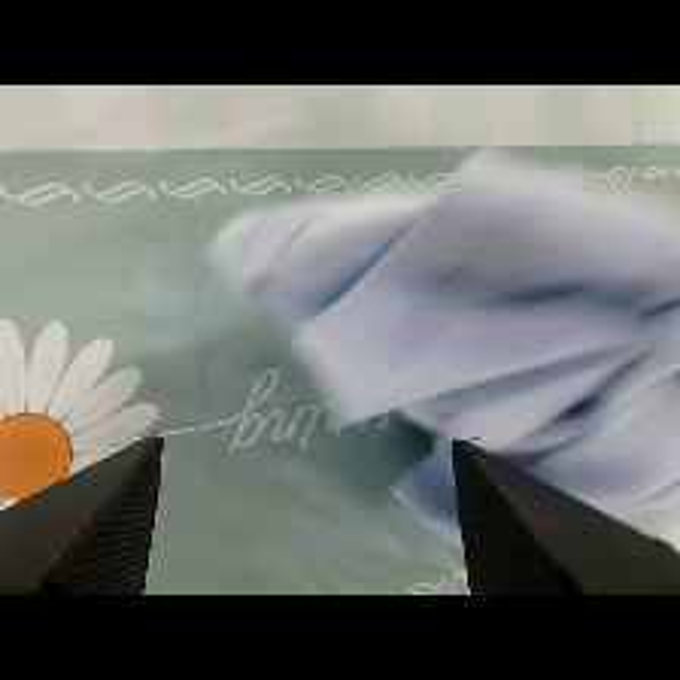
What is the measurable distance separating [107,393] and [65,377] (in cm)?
2.0

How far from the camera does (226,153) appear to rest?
35.7cm

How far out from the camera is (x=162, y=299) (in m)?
0.34

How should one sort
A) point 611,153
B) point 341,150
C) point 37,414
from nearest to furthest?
point 37,414
point 341,150
point 611,153

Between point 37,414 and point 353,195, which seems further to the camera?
point 353,195

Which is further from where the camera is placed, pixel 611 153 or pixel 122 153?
pixel 611 153

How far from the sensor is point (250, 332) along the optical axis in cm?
36.3

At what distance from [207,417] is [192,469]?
0.03 m

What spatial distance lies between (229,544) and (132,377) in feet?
0.32

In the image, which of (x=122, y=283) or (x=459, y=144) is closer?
(x=122, y=283)

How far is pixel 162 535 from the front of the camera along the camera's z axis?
0.34m

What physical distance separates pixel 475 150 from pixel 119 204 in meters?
0.21

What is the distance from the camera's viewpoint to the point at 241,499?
36.2 centimetres

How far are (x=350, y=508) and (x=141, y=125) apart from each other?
21.9 cm

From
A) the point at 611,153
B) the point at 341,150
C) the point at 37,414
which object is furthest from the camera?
the point at 611,153

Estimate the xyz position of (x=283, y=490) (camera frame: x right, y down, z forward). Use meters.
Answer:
(-0.017, 0.071, 0.372)

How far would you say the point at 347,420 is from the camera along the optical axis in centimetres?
38.8

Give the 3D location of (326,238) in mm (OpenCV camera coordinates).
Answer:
(5, -59, 381)

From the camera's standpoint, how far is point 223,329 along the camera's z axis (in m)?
0.36

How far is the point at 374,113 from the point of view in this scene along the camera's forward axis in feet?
1.29

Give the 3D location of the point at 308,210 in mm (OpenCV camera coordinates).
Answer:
(-5, -73, 377)

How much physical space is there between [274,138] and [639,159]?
0.857ft

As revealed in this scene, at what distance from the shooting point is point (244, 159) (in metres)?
0.36
